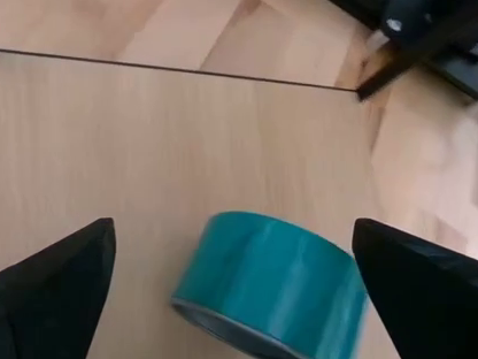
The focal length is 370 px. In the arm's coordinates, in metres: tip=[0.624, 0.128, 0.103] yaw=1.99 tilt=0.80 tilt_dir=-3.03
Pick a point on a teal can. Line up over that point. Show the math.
Teal can: at (270, 287)
Where the gripper would land: (223, 241)
Error right in the picture ≈ 0.011 m
Error up in the picture ≈ -0.015 m
Picture right, in the arm's axes = (cos(yaw), sin(yaw)) = (cos(1.99), sin(1.99)) = (-0.407, 0.913)
Picture up, in the arm's axes = (-sin(yaw), cos(yaw)) = (-0.913, -0.407)
Move = error right · picture right + error up · picture up = 0.011 · (-0.407, 0.913) + (-0.015) · (-0.913, -0.407) = (0.009, 0.016) m
Target = tip + move = (0.624, 0.128) + (0.009, 0.016) = (0.633, 0.144) m
Distance to move = √(0.009² + 0.016²) = 0.018 m
Already lined up (within 0.02 m)? 0.018 < 0.02, so yes
